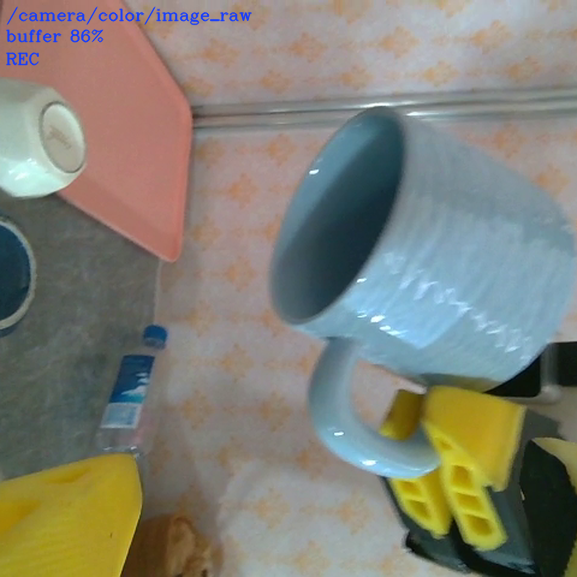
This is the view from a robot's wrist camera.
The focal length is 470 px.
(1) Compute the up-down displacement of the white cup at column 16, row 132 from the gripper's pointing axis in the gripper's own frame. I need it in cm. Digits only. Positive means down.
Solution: -3.4
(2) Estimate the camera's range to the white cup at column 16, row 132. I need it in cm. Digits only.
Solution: 28.1
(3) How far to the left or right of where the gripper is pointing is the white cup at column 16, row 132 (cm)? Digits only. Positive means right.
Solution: -18.8
